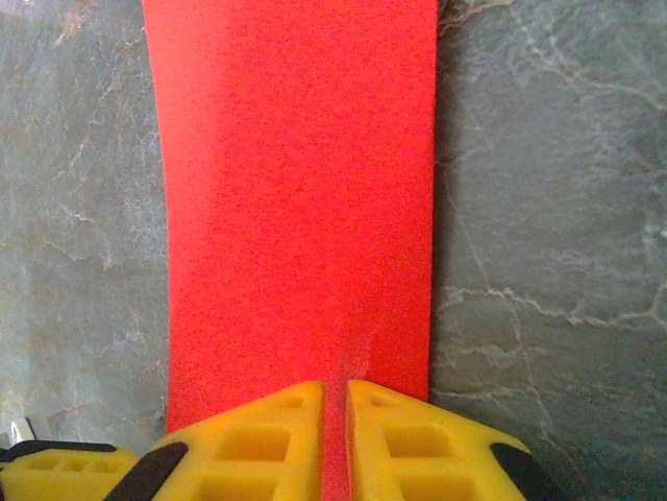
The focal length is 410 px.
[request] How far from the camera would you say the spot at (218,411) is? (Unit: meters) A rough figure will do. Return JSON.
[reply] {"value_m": 0.13}
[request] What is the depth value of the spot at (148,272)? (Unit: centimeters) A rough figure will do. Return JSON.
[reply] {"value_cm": 15}
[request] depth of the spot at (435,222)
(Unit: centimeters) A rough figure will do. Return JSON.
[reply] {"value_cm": 8}
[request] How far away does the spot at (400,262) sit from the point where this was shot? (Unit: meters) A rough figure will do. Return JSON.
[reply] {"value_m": 0.08}
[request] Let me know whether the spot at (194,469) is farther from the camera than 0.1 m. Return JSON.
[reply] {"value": false}
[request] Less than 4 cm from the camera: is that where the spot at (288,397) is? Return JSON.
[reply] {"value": false}
